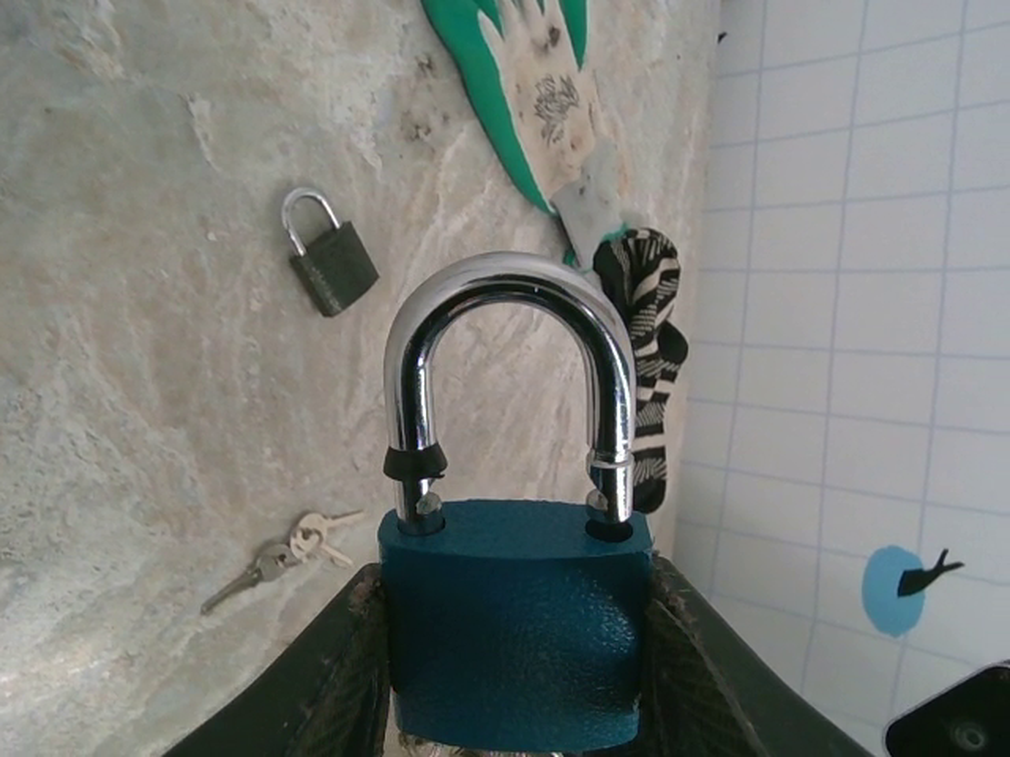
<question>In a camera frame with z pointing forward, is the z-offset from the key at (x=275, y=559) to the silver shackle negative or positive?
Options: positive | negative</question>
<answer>negative</answer>
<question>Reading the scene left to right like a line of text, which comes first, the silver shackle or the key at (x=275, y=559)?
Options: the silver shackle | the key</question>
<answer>the key</answer>
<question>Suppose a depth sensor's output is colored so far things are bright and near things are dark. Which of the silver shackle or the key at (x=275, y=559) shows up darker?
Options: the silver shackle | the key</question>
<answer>the silver shackle</answer>
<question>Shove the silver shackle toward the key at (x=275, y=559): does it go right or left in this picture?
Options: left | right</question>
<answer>left</answer>
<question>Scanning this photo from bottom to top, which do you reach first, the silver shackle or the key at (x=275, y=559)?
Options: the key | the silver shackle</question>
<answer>the key</answer>
